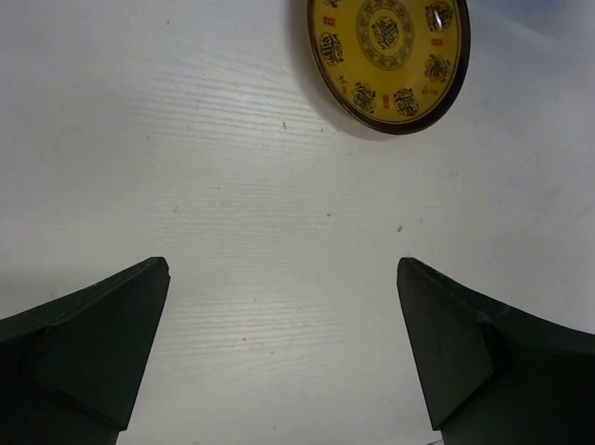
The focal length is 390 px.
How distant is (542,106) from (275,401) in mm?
378

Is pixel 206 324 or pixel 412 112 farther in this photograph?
pixel 412 112

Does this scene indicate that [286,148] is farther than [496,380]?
Yes

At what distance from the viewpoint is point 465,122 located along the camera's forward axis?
0.343 metres

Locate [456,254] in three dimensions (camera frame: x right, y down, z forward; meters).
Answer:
(0.145, 0.029, 0.355)

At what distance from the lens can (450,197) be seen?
34.5 cm

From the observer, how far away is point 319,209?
287mm

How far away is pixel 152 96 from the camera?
230 mm

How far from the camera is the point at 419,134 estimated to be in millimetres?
322

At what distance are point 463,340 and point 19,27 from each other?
24.6cm

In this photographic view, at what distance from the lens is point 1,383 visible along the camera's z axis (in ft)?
0.214

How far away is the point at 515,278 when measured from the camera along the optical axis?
39.9 cm

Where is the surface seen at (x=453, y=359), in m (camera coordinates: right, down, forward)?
(0.039, 0.035, 0.098)

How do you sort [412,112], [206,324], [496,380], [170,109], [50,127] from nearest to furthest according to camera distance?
[496,380]
[50,127]
[170,109]
[206,324]
[412,112]

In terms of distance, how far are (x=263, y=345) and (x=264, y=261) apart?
61 millimetres

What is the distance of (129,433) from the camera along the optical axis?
0.244 metres

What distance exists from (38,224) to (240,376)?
0.522ft

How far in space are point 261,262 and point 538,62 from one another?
0.340 m

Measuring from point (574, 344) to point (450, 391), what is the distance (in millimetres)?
41

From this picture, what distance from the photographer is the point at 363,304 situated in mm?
314

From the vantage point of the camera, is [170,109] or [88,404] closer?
[88,404]

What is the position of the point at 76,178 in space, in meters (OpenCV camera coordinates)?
(-0.122, -0.024, 0.217)

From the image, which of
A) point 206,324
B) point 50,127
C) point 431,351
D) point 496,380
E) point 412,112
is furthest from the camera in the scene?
point 412,112
